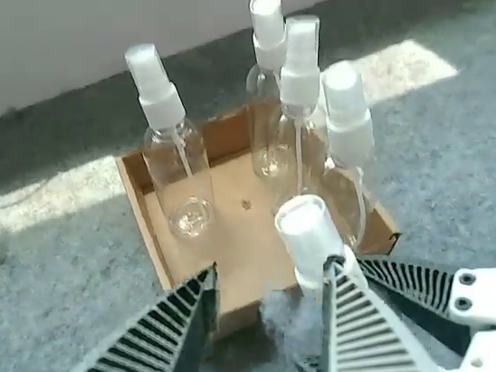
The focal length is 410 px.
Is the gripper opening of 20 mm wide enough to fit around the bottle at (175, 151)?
Nope.
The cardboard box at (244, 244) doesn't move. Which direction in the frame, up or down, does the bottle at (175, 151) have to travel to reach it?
Down.
